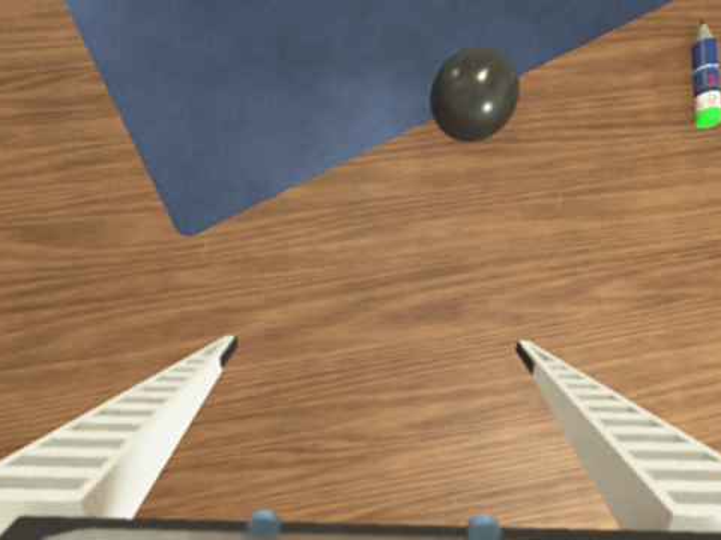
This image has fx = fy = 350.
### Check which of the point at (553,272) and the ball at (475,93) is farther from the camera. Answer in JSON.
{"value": "point at (553,272)"}

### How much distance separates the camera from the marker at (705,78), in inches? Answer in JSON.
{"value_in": 11.7}

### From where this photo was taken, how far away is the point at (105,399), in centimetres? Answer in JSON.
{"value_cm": 26.8}

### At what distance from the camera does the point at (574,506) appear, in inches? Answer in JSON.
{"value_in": 10.2}

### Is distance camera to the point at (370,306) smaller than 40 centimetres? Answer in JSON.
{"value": true}

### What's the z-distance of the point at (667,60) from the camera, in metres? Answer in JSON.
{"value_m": 0.314}

